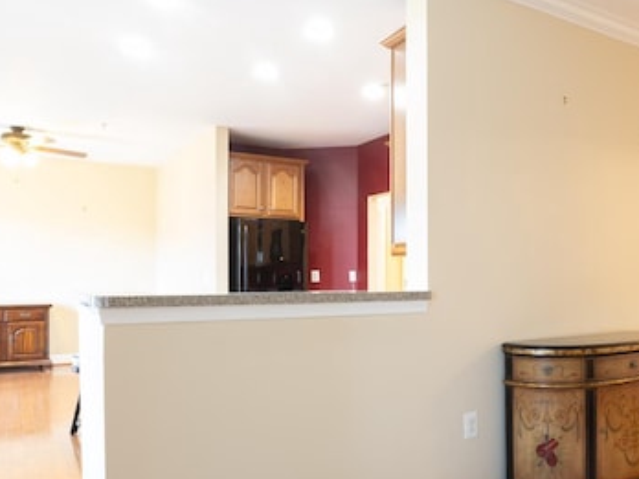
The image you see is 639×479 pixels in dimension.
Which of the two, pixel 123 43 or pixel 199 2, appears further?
pixel 123 43

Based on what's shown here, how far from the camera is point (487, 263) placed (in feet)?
9.15

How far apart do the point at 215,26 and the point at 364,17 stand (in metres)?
0.89

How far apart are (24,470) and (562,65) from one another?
12.7ft

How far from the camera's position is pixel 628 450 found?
8.55ft

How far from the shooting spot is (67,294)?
824 cm

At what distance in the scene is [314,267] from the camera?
277 inches

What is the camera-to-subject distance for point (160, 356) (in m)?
2.14

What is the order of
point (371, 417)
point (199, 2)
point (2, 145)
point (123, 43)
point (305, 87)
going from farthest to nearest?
1. point (2, 145)
2. point (305, 87)
3. point (123, 43)
4. point (199, 2)
5. point (371, 417)

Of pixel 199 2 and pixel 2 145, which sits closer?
pixel 199 2

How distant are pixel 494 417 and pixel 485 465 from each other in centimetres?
23

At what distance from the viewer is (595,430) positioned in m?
2.51

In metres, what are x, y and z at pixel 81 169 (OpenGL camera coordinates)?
(-3.05, 0.89, -8.37)

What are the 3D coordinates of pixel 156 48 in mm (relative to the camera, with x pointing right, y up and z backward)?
(-1016, 1222, -4094)

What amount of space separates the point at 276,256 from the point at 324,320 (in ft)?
13.6

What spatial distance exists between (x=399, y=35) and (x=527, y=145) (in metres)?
0.93

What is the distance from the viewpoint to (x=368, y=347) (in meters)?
2.49

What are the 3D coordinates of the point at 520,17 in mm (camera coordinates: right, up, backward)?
(1023, 1120, -2949)

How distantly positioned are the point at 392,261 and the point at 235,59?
105 inches

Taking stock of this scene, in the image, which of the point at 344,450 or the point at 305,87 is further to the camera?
the point at 305,87

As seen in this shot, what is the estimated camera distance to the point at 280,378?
7.62 feet

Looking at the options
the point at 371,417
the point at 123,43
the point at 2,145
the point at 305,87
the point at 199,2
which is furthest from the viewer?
the point at 2,145

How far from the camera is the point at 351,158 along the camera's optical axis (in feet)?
22.4
